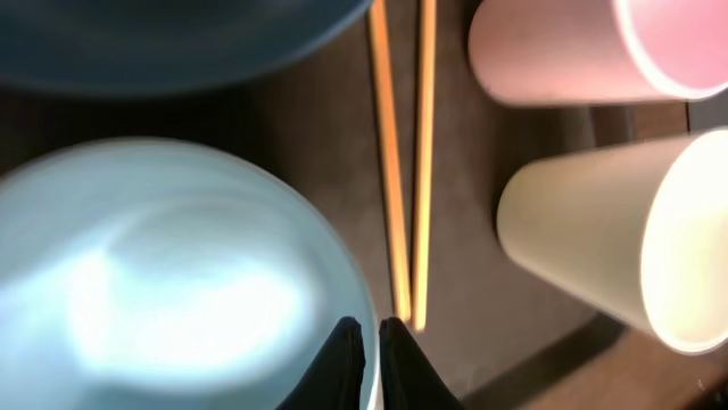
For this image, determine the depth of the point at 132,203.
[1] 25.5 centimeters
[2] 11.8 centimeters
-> 2
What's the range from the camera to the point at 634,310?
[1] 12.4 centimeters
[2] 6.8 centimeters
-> 1
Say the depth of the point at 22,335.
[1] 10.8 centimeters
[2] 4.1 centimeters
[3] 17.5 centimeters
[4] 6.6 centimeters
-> 1
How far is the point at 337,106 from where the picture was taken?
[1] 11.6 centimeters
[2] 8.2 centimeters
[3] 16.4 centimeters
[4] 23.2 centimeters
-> 3
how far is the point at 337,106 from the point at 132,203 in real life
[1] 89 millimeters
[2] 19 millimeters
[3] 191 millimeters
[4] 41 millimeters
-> 1
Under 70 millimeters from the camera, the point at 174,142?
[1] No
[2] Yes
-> 1
